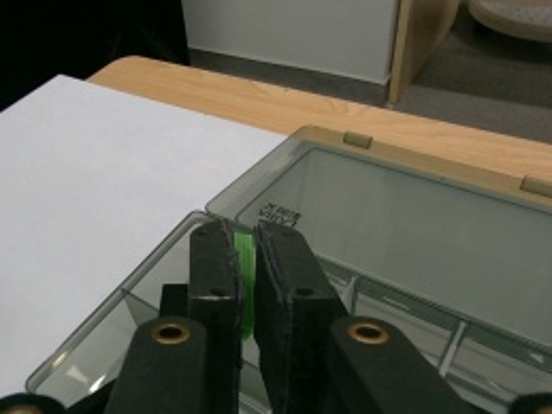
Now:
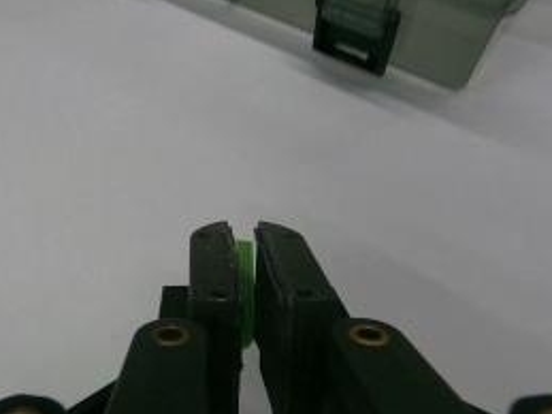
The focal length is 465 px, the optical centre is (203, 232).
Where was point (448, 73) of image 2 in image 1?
out of view
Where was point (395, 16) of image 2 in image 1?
out of view
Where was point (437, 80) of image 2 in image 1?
out of view
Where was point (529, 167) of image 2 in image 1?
out of view
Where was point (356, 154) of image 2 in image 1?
out of view
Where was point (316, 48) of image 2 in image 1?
out of view
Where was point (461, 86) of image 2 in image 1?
out of view
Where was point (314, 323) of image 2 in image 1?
on the gripper
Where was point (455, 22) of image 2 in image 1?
out of view
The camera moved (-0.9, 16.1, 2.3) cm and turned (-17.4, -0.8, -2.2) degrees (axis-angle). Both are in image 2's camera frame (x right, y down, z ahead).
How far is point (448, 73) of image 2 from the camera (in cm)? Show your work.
In image 1: out of view, so can't triangulate
Depth ≈ 15.0 cm
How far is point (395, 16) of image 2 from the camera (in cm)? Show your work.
In image 1: out of view, so can't triangulate
Depth ≈ 13.8 cm
